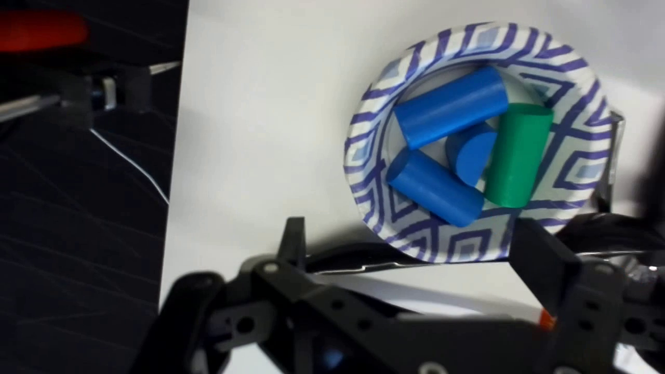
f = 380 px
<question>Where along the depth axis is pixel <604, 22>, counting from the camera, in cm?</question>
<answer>21.8 centimetres</answer>
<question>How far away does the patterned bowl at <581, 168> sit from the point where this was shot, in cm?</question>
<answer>22.9 centimetres</answer>
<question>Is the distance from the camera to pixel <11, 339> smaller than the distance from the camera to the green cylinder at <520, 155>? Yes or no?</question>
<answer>no</answer>
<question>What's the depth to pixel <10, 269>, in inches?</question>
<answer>49.4 inches</answer>
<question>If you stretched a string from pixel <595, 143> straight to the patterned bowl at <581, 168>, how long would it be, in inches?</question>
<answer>0.6 inches</answer>
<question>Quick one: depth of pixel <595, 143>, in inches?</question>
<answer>8.7 inches</answer>
